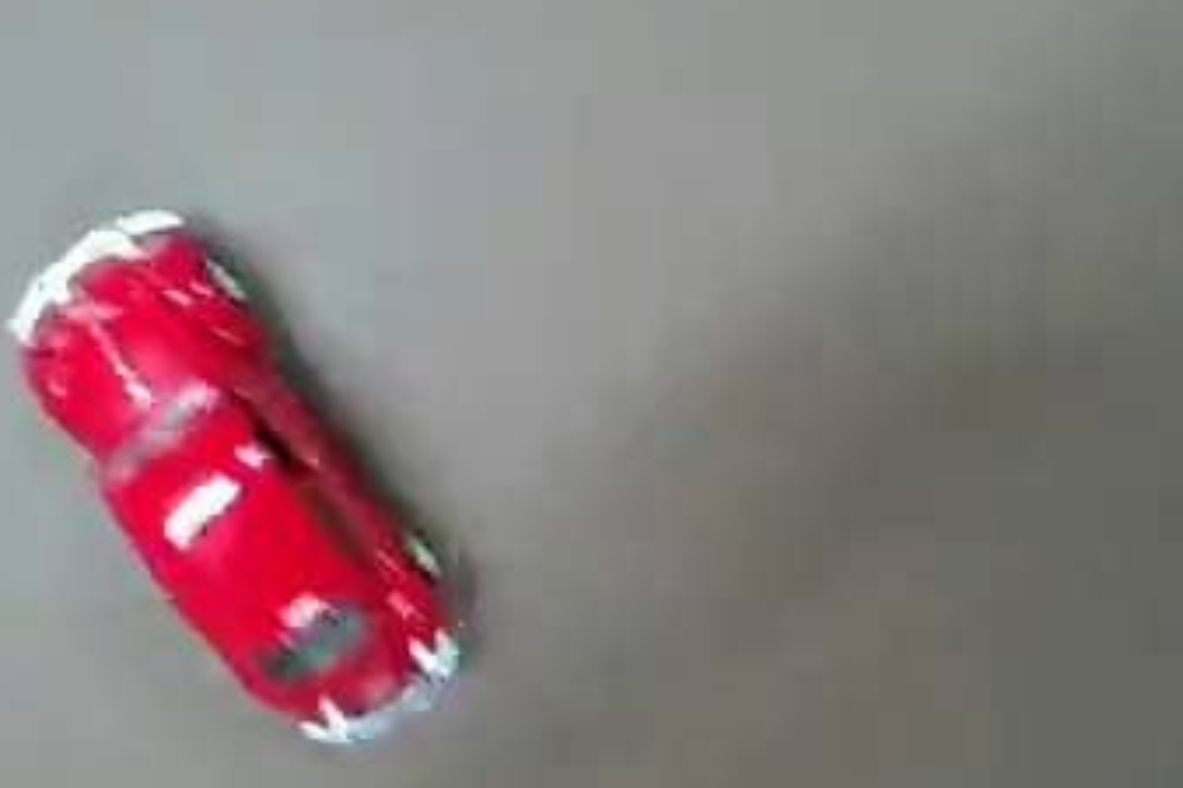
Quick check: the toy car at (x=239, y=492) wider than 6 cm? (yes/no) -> No
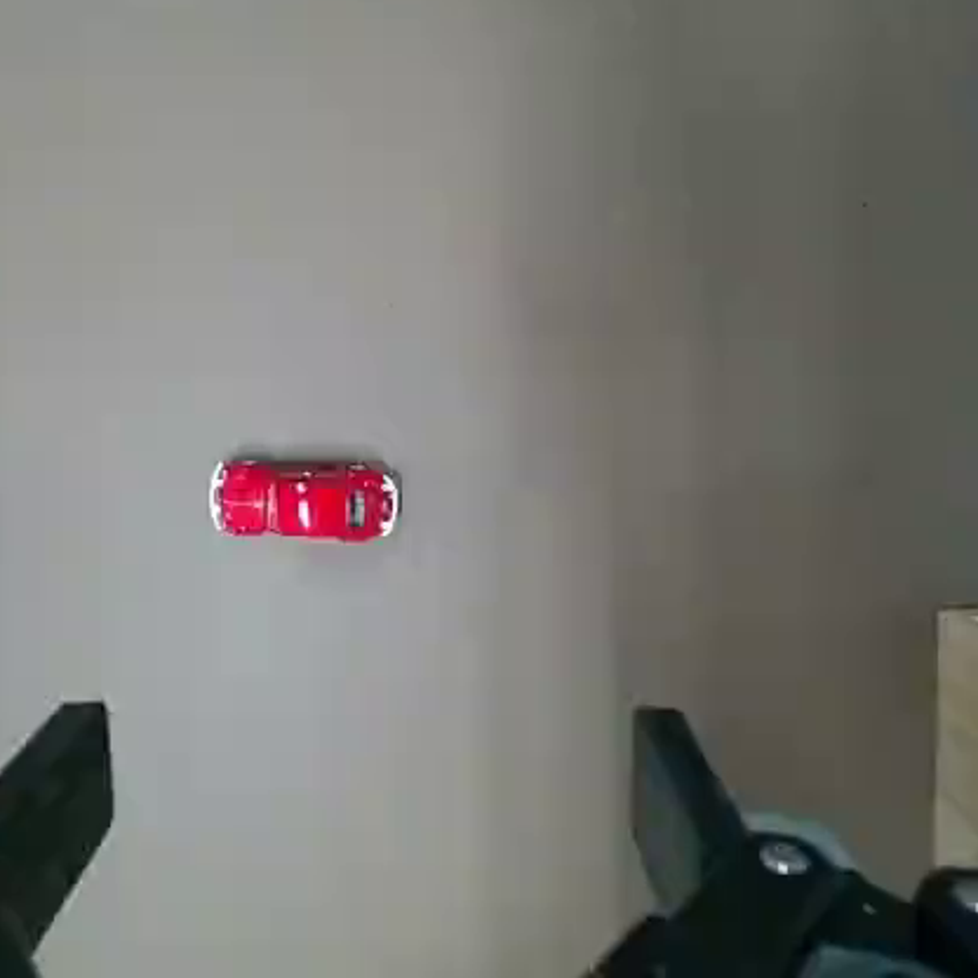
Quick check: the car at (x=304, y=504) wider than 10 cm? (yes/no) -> No
